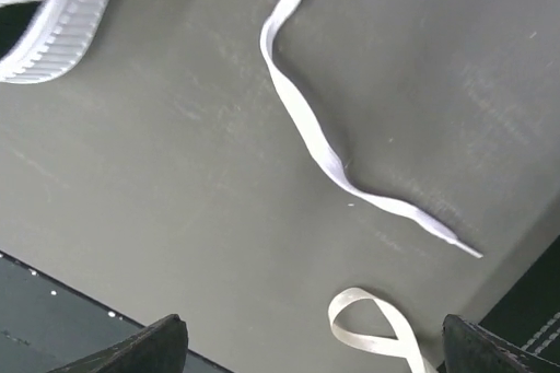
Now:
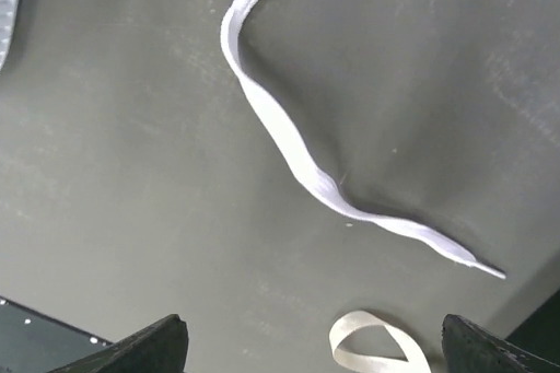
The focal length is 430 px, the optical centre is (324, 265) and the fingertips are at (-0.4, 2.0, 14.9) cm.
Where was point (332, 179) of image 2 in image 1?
[340, 161]
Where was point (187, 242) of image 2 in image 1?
[210, 218]
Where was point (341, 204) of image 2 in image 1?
[346, 183]
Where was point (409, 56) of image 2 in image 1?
[404, 62]
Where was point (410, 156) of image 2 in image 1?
[403, 146]
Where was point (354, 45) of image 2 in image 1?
[363, 52]
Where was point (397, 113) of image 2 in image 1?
[394, 108]
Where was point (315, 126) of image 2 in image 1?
[330, 116]
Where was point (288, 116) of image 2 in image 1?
[309, 105]
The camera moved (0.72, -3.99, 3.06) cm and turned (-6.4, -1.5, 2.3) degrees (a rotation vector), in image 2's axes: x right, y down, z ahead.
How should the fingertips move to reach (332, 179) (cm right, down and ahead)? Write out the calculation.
Match in image 1: (340, 161)
Lens distortion: small
Without the rotation = (340, 161) rotated by (6.4, 1.5, -2.3) degrees = (347, 108)
Shift in y = 108 - 179 = -71 px
Pixels from centre = 108 - 265 = -157 px
Depth = (focal length * move down - pixels from centre * move ahead) / shift = (430 * (-3.99) - (-157) * 3.06) / (-71) = (-1715.7 - (-480.42)) / (-71) = -1235.28 / (-71) = 17.4 cm
Right of the camera = (x - centre x) * depth / focal length = (332 - 324) * 17.4 / 430 = 0.3 cm
Down from the camera = (y - centre y) * depth / focal length = (179 - 265) * 17.4 / 430 = -3.5 cm
Offset = (right, down, depth) - fingertips = (0.3, -3.5, 17.4) - (-0.4, 2.0, 14.9) = (0.7, -5.5, 2.5) cm
Between the fingers? no
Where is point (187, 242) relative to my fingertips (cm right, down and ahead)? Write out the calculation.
Match in image 1: (210, 218)
Lens distortion: small
Without the rotation = (210, 218) rotated by (6.4, 1.5, -2.3) degrees = (217, 174)
Shift in y = 174 - 242 = -68 px
Pixels from centre = 174 - 265 = -91 px
Depth = (focal length * move down - pixels from centre * move ahead) / shift = (430 * (-3.99) - (-91) * 3.06) / (-68) = (-1715.7 - (-278.46)) / (-68) = -1437.24 / (-68) = 21.1 cm
Right of the camera = (x - centre x) * depth / focal length = (187 - 324) * 21.1 / 430 = -6.7 cm
Down from the camera = (y - centre y) * depth / focal length = (242 - 265) * 21.1 / 430 = -1.1 cm
Offset = (right, down, depth) - fingertips = (-6.7, -1.1, 21.1) - (-0.4, 2.0, 14.9) = (-6.3, -3.1, 6.2) cm
Between the fingers? no
